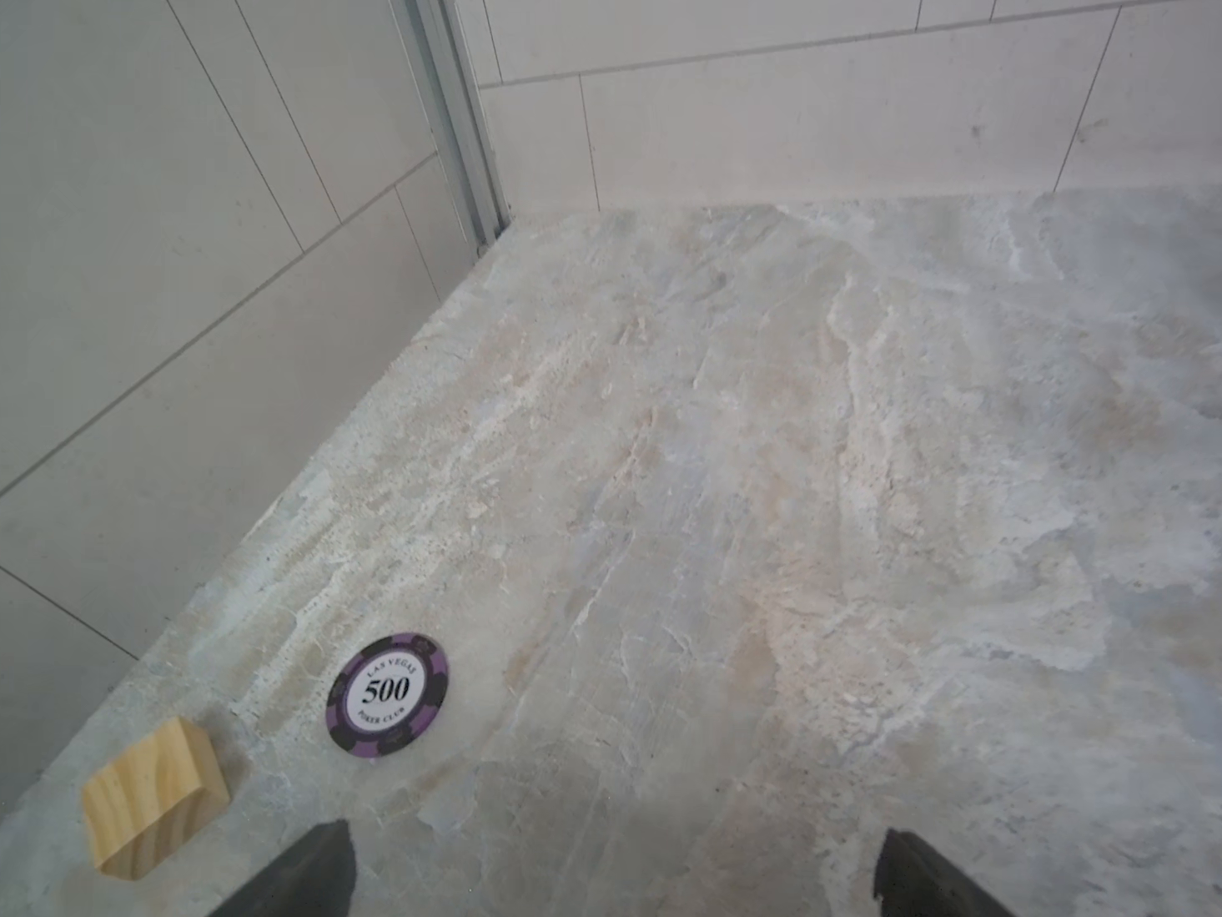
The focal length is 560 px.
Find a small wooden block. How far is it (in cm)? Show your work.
Location: (154, 796)
Endpoints: (118, 756), (183, 843)
Span in the image = sqrt((183 - 118)^2 + (843 - 756)^2) = 109 px
Actual span ≈ 3.4 cm
Depth = focal length * actual span / span in the image = 560 * 3.4 / 109 = 17.5 cm
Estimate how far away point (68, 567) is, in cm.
24.1
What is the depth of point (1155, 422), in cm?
20.6
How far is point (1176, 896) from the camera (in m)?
0.122
